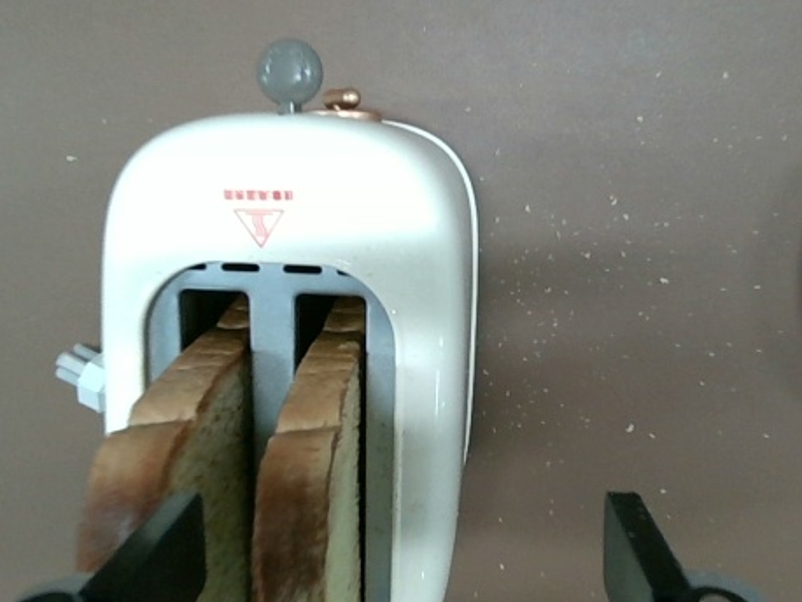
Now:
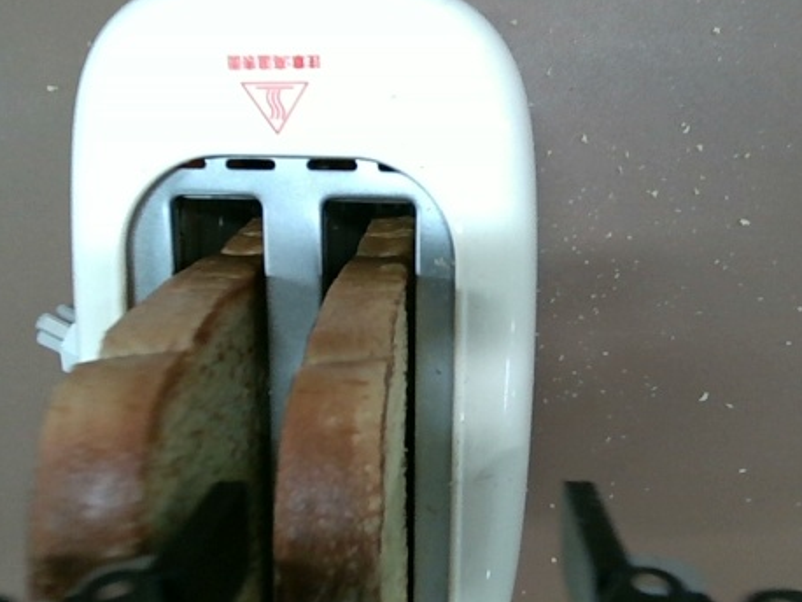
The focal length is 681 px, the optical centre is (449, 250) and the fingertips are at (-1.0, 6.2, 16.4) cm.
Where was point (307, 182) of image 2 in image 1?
[283, 281]
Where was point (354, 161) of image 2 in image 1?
[319, 268]
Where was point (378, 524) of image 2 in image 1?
[322, 549]
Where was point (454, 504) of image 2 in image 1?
[394, 527]
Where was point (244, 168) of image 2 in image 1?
[235, 270]
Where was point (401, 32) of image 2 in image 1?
[356, 173]
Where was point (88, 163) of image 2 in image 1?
[116, 264]
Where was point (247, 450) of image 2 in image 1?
[236, 485]
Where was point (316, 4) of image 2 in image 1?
[290, 150]
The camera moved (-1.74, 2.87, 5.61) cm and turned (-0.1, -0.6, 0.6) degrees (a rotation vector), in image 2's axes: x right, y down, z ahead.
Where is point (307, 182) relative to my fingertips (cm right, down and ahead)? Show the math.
Same point in image 1: (283, 281)
Lens distortion: small
Without the rotation = (283, 281) rotated by (0.1, 0.6, -0.6) degrees = (291, 281)
Shift in y = 281 - 182 = 99 px
Pixels from centre = 281 - 250 = 31 px
Depth = (focal length · move down - pixels from centre · move ahead) / shift = (681 · 2.87 - 31 · 5.61) / 99 = (1954.47 - 173.91) / 99 = 1780.56 / 99 = 18.0 cm
Right of the camera = (x - centre x) · depth / focal length = (307 - 449) · 18.0 / 681 = -3.8 cm
Down from the camera = (y - centre y) · depth / focal length = (182 - 250) · 18.0 / 681 = -1.8 cm
From the fingertips = (right, down, depth) - fingertips = (-3.8, -1.8, 18.0) - (-1.0, 6.2, 16.4) = (-2.8, -8.0, 1.6) cm
Would closing now pinch that exact spot? no
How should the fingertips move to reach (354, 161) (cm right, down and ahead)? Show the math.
Same point in image 1: (319, 268)
Lens distortion: small
Without the rotation = (319, 268) rotated by (0.1, 0.6, -0.6) degrees = (327, 268)
Shift in y = 268 - 161 = 107 px
Pixels from centre = 268 - 250 = 18 px
Depth = (focal length · move down - pixels from centre · move ahead) / shift = (681 · 2.87 - 18 · 5.61) / 107 = (1954.47 - 100.98) / 107 = 1853.49 / 107 = 17.3 cm
Right of the camera = (x - centre x) · depth / focal length = (354 - 449) · 17.3 / 681 = -2.4 cm
Down from the camera = (y - centre y) · depth / focal length = (161 - 250) · 17.3 / 681 = -2.3 cm
From the fingertips = (right, down, depth) - fingertips = (-2.4, -2.3, 17.3) - (-1.0, 6.2, 16.4) = (-1.4, -8.5, 0.9) cm
Would closing now pinch that exact spot? no
